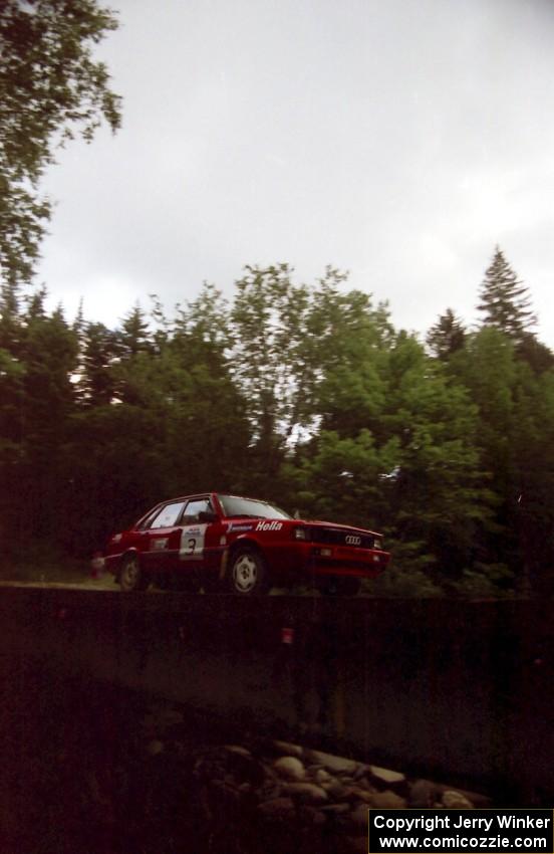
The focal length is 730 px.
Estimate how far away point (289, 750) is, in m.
9.05
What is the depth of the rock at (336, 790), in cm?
764.5
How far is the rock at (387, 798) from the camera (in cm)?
704.3
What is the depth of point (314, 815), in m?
7.12
